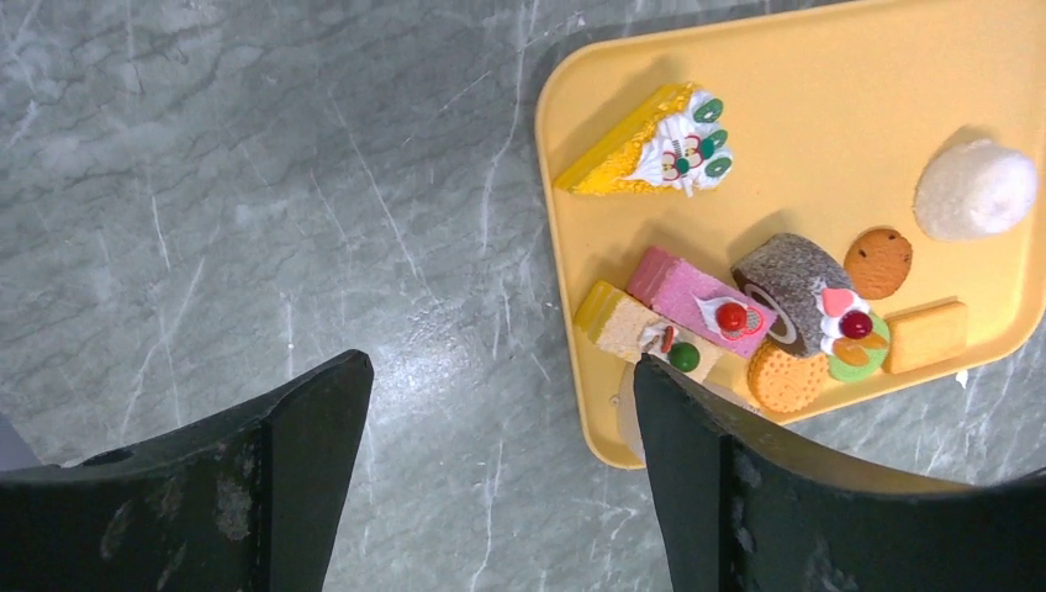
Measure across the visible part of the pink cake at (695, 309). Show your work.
Physical size ≈ 2.7 cm
Opposite edges: (686, 327), (714, 278)
Size in pixels = √((714 - 686)² + (327 - 278)²) = 56 px
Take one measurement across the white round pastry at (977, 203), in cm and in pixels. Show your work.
Physical size ≈ 5.2 cm
Opposite edges: (963, 144), (986, 236)
Size in pixels = √((986 - 963)² + (236 - 144)²) = 95 px
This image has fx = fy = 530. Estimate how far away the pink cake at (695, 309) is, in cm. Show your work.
Depth = focal length · physical size / size in pixels = 530 · 2.7 / 56 = 25.6 cm
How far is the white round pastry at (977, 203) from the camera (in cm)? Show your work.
Depth = focal length · physical size / size in pixels = 530 · 5.2 / 95 = 29.0 cm
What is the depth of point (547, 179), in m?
0.249
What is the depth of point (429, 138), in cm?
23.9
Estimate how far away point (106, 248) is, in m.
0.224
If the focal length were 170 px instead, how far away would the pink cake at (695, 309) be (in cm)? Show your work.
Depth = focal length · physical size / size in pixels = 170 · 2.7 / 56 = 8.2 cm
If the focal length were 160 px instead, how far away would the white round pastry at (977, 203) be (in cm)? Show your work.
Depth = focal length · physical size / size in pixels = 160 · 5.2 / 95 = 8.8 cm
